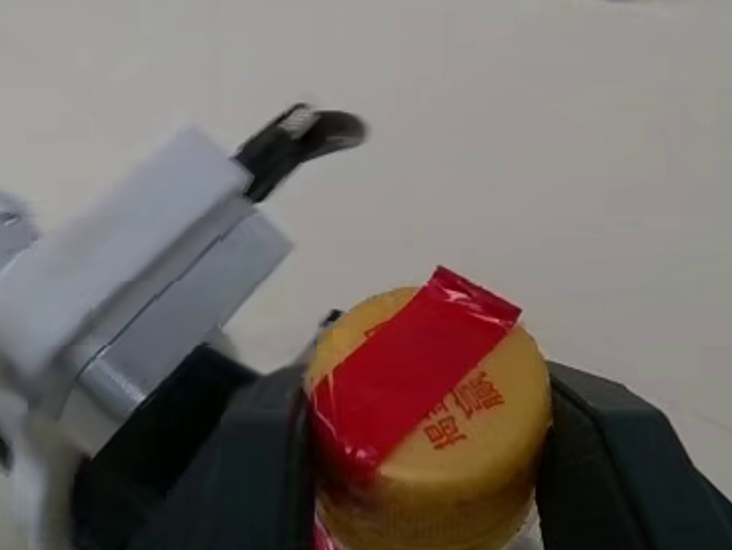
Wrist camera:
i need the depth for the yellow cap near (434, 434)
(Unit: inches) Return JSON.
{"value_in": 3.4}
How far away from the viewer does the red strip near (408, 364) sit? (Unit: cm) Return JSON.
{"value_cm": 8.6}
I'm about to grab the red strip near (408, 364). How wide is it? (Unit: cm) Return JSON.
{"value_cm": 1.1}
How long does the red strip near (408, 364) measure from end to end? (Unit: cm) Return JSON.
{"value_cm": 2.5}
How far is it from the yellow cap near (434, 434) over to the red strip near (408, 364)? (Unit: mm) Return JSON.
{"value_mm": 8}
